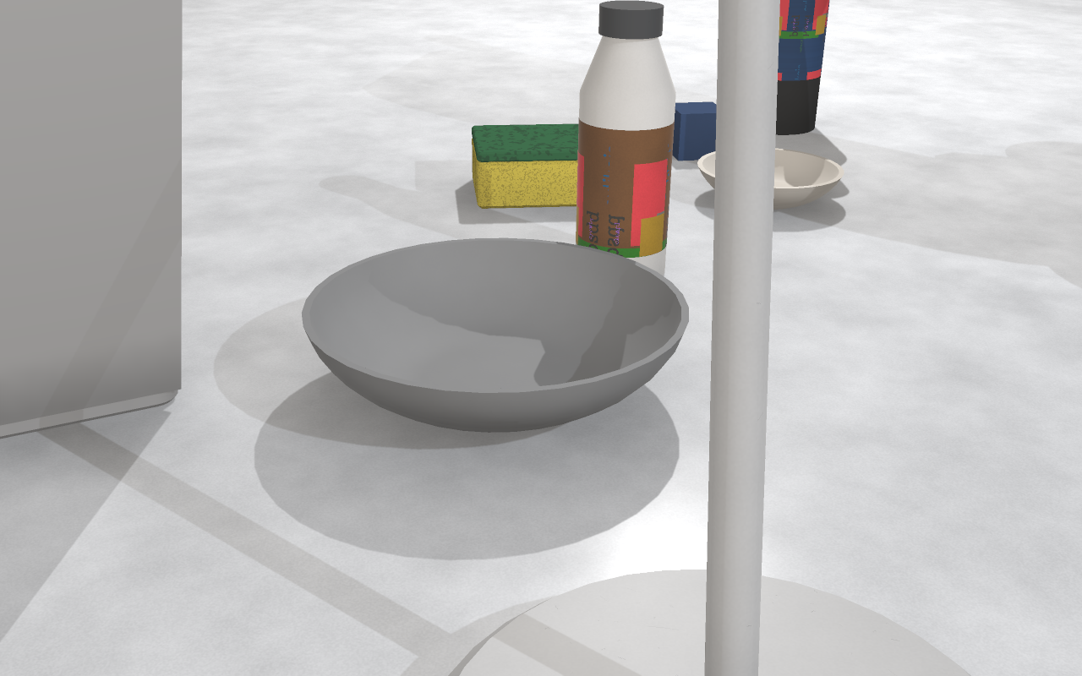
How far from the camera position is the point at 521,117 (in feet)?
2.84

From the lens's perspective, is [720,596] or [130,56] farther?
[130,56]

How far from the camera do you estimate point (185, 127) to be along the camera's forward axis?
82.5 centimetres

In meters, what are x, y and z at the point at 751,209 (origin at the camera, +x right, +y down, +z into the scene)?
(0.042, -0.026, 0.224)

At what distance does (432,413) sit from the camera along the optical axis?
1.264ft

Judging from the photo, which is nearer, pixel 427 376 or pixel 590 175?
pixel 427 376

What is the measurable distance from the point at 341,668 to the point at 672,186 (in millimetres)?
464

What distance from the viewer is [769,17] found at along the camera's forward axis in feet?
0.71

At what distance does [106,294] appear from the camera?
14.62 inches

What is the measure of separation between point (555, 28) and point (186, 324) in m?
0.82

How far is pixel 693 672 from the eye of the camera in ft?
0.91

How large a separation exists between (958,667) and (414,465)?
0.20m

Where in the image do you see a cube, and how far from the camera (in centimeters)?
(694, 130), 75.1 centimeters

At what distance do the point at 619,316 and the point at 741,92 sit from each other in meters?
0.26

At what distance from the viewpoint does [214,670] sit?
302 millimetres

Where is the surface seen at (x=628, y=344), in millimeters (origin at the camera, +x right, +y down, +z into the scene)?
(36, 3, 463)

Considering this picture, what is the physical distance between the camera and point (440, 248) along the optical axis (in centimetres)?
50.0

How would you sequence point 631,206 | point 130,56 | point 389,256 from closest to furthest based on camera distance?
point 130,56, point 389,256, point 631,206
